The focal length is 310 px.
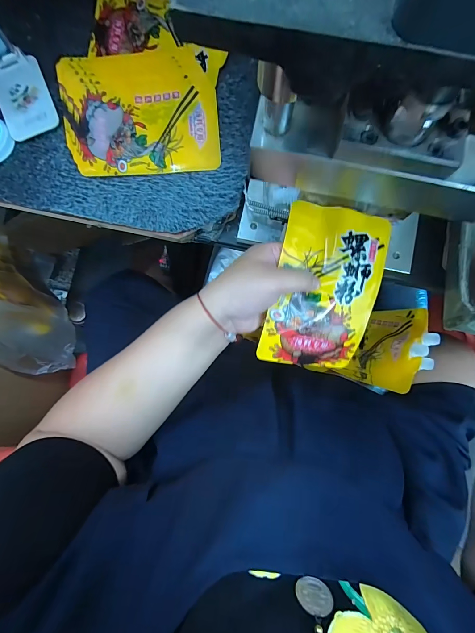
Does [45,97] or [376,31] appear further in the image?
[45,97]

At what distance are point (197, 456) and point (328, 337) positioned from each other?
0.19 metres

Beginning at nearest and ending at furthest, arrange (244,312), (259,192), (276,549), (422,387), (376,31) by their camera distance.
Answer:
(376,31), (276,549), (244,312), (259,192), (422,387)

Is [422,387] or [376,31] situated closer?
[376,31]

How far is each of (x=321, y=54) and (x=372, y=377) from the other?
499mm

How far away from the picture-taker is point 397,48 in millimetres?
113

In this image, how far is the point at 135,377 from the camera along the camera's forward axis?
0.30 meters

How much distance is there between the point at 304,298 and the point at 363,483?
19.2cm

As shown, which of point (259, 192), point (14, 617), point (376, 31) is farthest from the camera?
point (259, 192)

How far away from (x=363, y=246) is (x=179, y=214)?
223 millimetres

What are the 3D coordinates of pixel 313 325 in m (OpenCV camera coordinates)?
(0.082, 0.009, 0.332)

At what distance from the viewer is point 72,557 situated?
192 millimetres

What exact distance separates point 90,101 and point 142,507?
0.46m

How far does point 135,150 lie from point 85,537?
0.41m

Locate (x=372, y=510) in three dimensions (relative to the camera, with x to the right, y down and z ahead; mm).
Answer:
(116, 167, 265)

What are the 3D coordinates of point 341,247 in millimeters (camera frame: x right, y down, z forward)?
(110, -73, 325)

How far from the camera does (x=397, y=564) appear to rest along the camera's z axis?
0.718 feet

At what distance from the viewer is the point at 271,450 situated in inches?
12.44

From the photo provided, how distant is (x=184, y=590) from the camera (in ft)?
0.59

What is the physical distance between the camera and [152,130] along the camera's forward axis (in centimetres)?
39.2

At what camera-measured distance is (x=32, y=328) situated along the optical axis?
703 millimetres

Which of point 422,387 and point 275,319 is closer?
point 275,319

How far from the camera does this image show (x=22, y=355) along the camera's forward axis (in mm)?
676
